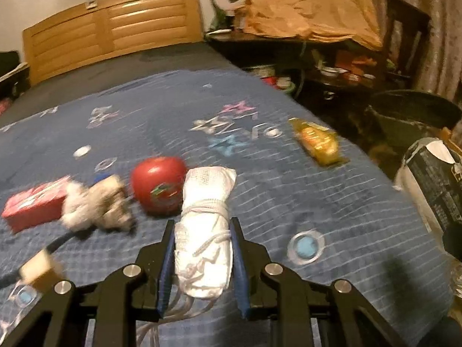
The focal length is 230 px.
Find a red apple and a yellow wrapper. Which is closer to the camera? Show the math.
Red apple: at (160, 184), depth ≈ 26.8 cm
Yellow wrapper: at (316, 143), depth ≈ 32.1 cm
Compare the depths: 26.8 < 32.1
Closer to the camera: red apple
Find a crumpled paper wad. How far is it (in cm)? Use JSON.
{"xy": [97, 205], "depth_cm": 25.9}
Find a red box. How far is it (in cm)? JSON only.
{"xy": [35, 203], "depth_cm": 27.8}
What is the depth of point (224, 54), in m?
1.255
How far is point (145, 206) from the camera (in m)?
0.282
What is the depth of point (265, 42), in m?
1.145
